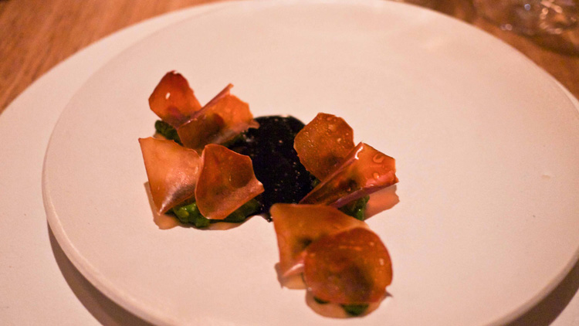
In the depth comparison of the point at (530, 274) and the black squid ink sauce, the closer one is the point at (530, 274).
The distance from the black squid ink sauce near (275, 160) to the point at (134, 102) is seventy-eight millimetres.
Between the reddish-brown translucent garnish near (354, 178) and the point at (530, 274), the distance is seventy-one millimetres.
